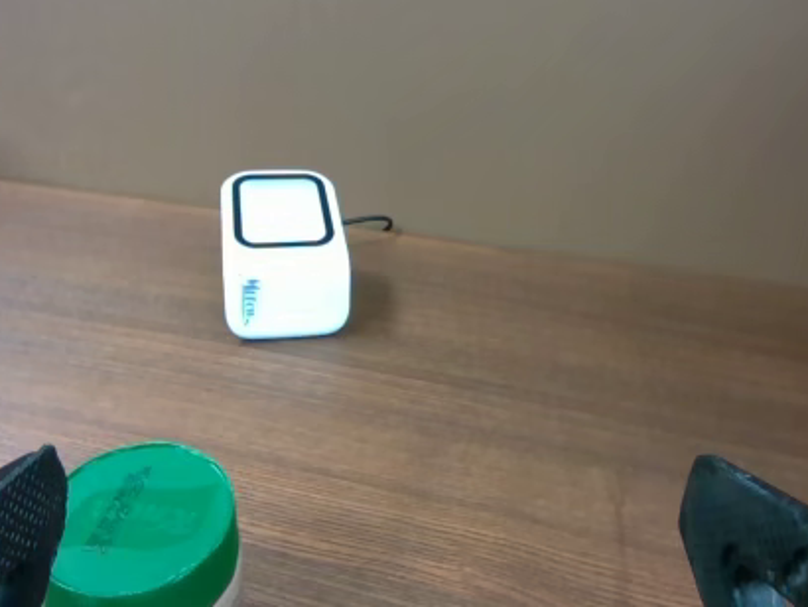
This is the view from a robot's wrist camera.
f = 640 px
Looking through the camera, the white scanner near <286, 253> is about 17.7 in away.
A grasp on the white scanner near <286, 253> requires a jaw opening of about 3.4 in.
